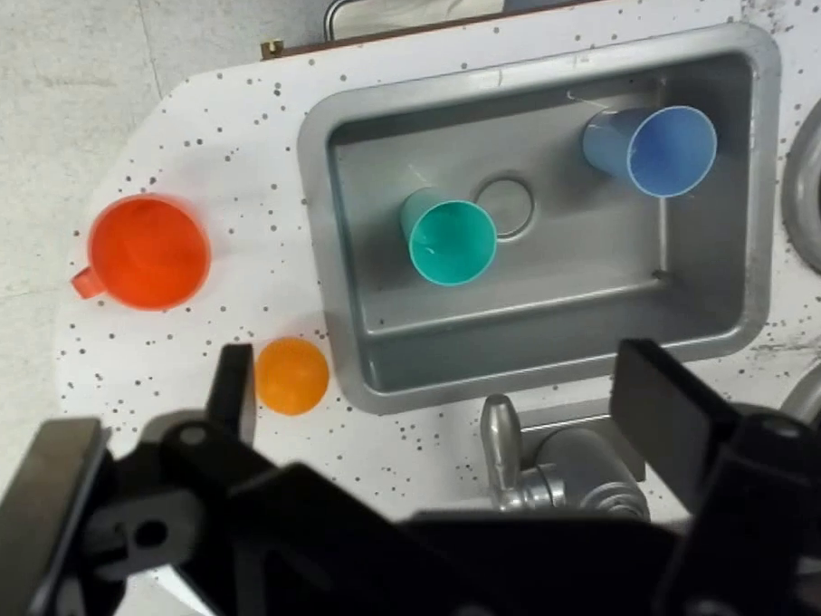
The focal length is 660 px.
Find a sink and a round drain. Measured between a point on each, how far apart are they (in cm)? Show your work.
Sink: at (578, 255), depth ≈ 42.6 cm
Round drain: at (506, 206), depth ≈ 41.6 cm
Offset in the image plane ≈ 5.7 cm
Depth offset = 42.6 − 41.6 = 1.0 cm
Straight-line distance = √(offset in the image plane² + depth offset²) = √(5.7² + 1.0²) = 5.8 cm
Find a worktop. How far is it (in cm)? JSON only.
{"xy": [253, 137], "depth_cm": 34.7}
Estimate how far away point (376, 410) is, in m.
0.38
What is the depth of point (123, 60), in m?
0.83
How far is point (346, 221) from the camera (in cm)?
40.3
